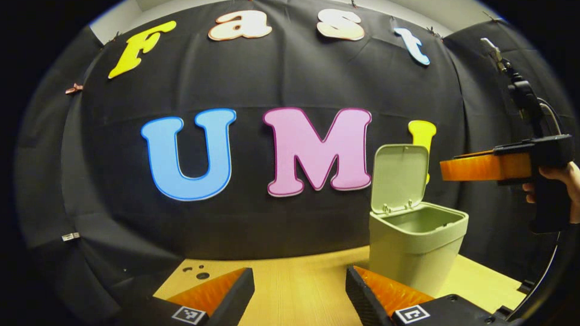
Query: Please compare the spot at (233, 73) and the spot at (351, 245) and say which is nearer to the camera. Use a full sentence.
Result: Checking the spot at (233, 73) against the spot at (351, 245), the one with less depth is the spot at (233, 73).
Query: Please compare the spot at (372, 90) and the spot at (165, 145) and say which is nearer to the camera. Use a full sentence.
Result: Checking the spot at (372, 90) against the spot at (165, 145), the one with less depth is the spot at (165, 145).
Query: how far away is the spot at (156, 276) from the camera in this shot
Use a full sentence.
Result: In camera coordinates, the spot at (156, 276) has a depth of 0.518 meters.
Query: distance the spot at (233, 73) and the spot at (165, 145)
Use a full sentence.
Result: The vector from the spot at (233, 73) to the spot at (165, 145) has a length of 0.337 meters.
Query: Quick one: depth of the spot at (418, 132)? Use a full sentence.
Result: The z-distance from the camera to the spot at (418, 132) is 0.629 meters.
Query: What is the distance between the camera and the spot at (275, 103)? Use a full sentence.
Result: The camera sees the spot at (275, 103) at a depth of 0.571 meters.
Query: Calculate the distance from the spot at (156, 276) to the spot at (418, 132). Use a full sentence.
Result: The straight-line distance between the spot at (156, 276) and the spot at (418, 132) is 1.266 meters.
